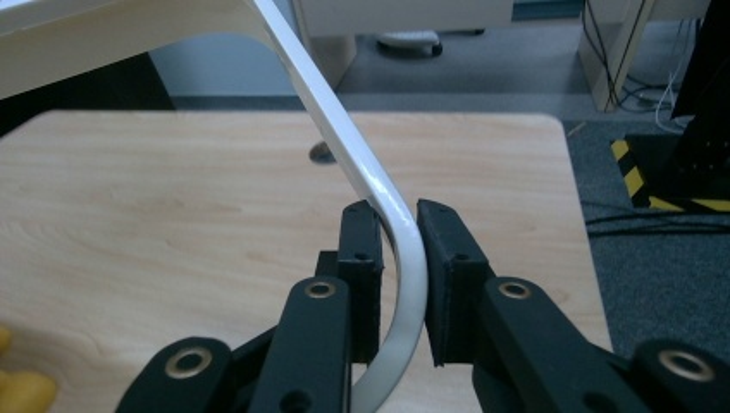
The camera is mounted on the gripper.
- How far is the surface at x=193, y=147 from the white strip @ x=345, y=147?
[a] 1.04 m [b] 0.67 m [c] 0.43 m
- [c]
- I'd like to know which is nearer the camera: the surface at x=193, y=147 or the surface at x=691, y=262.
[a] the surface at x=193, y=147 [b] the surface at x=691, y=262
- [a]
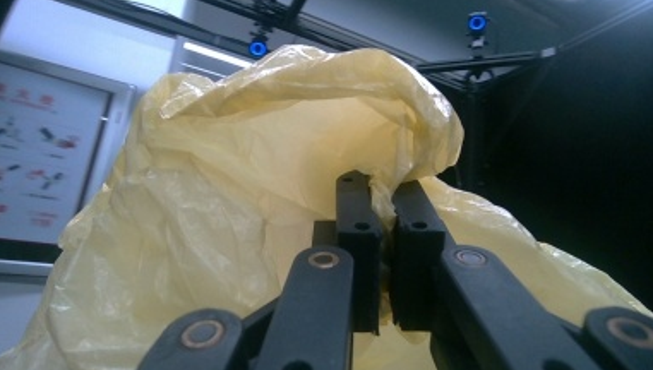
- How far is the surface at x=107, y=100 from the surface at x=36, y=139?
[a] 0.59 m [b] 1.28 m [c] 2.77 m [d] 0.27 m
- [d]
- I'd like to know which is nearer the camera: the surface at x=480, y=120 or the surface at x=36, y=139.
[a] the surface at x=480, y=120 [b] the surface at x=36, y=139
- [b]
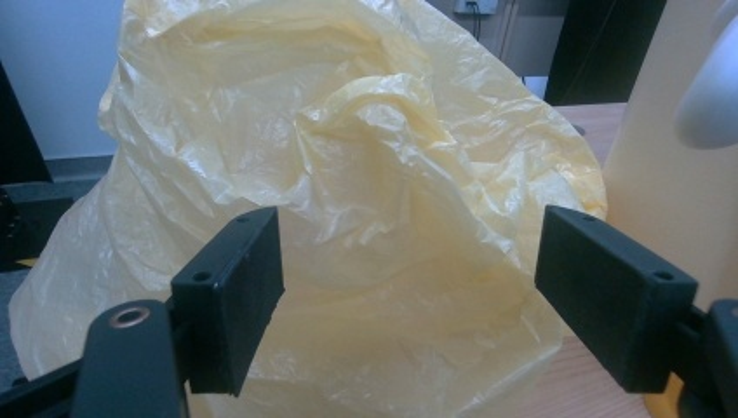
- How far is the surface at x=705, y=242 from the surface at x=202, y=357?
[a] 0.23 m [b] 0.40 m
- [a]
- I'd like to know which is nearer the camera: the surface at x=357, y=197 or the surface at x=705, y=242.
[a] the surface at x=357, y=197 [b] the surface at x=705, y=242
- [a]
